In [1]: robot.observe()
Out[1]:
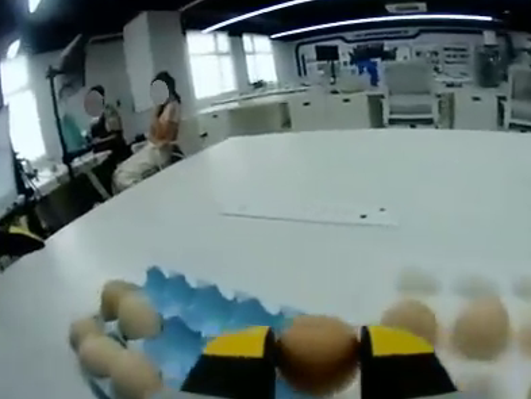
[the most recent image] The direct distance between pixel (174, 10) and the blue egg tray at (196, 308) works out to 509.7 centimeters.
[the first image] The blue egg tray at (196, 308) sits 24.7 centimeters from the camera.
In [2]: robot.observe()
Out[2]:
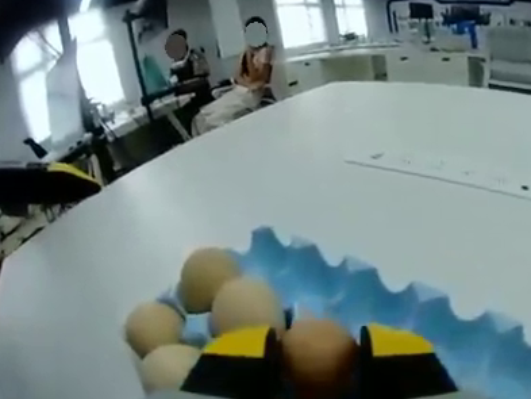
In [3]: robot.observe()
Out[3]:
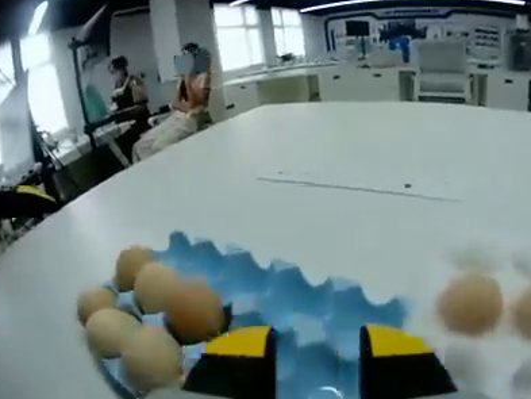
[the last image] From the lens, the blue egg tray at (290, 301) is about 19.3 centimeters away.
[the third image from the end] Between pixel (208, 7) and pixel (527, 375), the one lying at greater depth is pixel (208, 7).
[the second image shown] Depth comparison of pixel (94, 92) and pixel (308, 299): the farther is pixel (94, 92).
